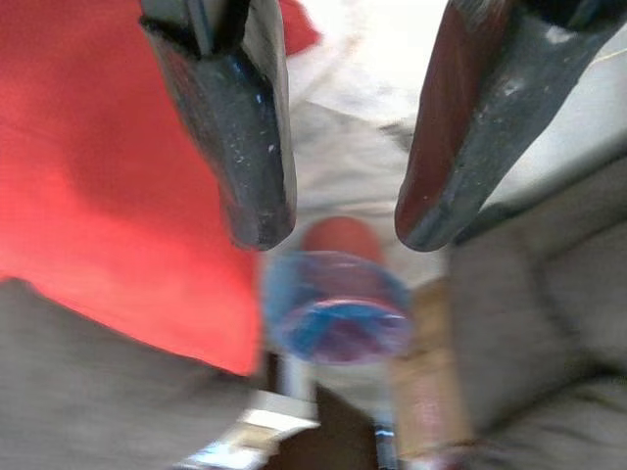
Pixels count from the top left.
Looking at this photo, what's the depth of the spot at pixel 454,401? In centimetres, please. About 88.1 centimetres.
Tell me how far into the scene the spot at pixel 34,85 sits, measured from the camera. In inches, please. About 9.7 inches.
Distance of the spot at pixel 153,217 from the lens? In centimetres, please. About 27.8 centimetres.
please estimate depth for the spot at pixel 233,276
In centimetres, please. About 31.7 centimetres.
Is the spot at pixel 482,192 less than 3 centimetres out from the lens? No.
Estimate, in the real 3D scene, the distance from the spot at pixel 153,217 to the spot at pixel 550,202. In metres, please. About 0.798 metres.
